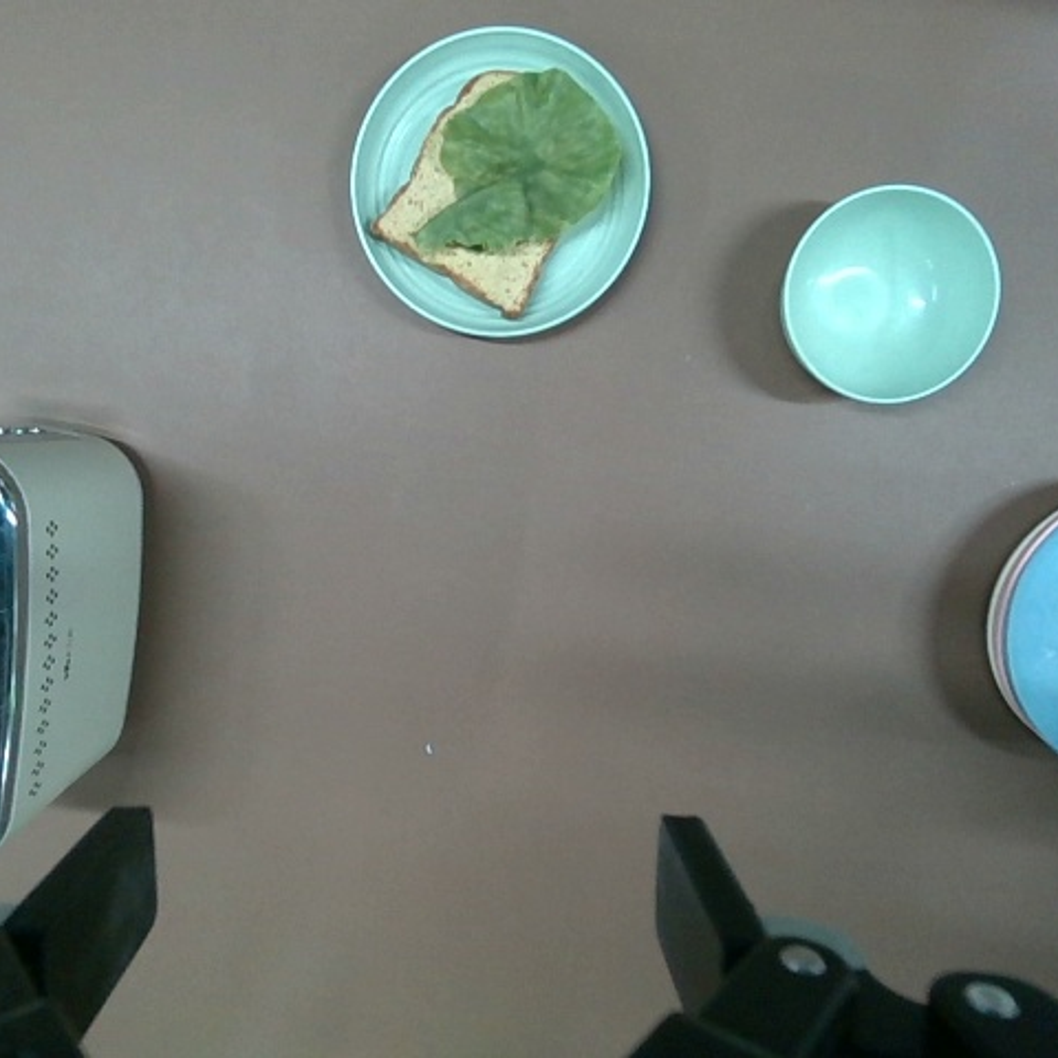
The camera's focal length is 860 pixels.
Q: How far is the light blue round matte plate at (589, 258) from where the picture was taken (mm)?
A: 581
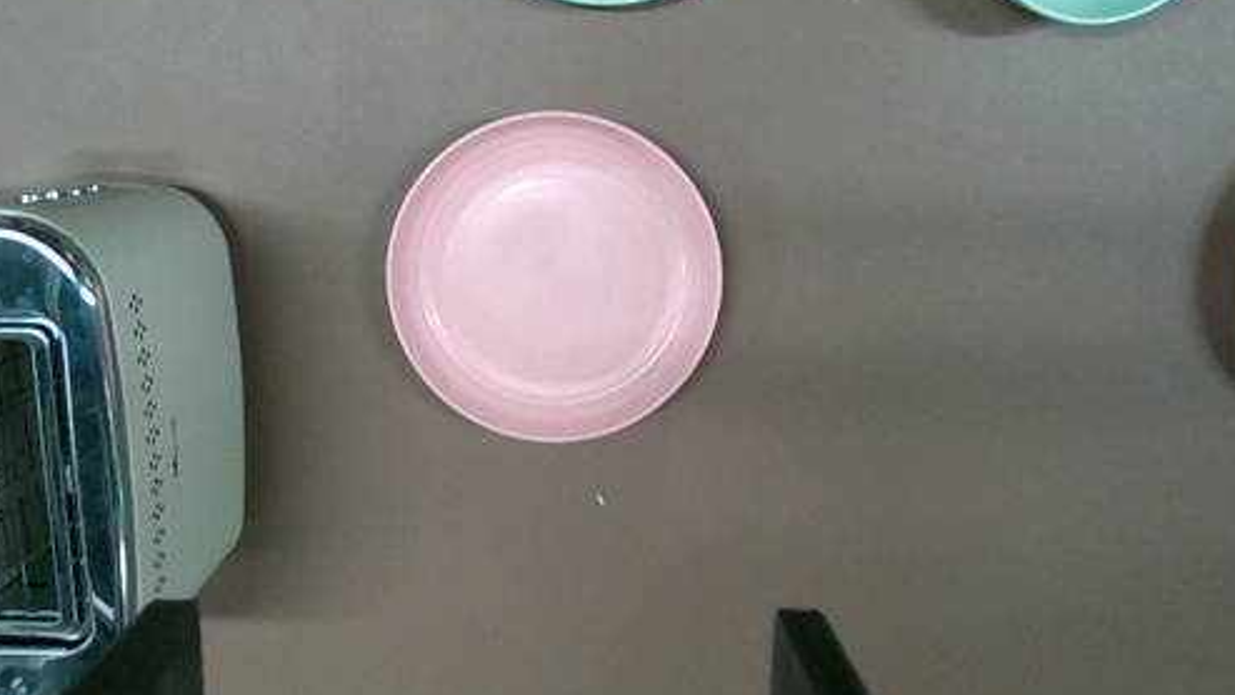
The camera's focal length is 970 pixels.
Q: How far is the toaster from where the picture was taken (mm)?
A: 430
